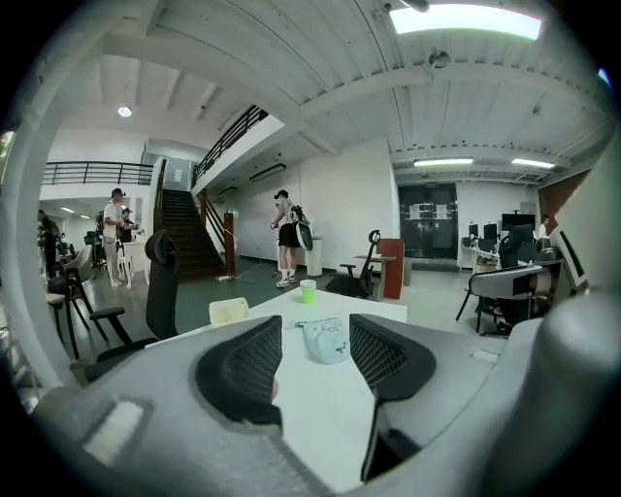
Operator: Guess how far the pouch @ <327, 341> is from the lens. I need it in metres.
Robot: ~0.32 m
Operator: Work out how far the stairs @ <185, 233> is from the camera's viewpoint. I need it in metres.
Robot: ~3.04 m
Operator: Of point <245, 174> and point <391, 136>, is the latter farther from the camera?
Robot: no
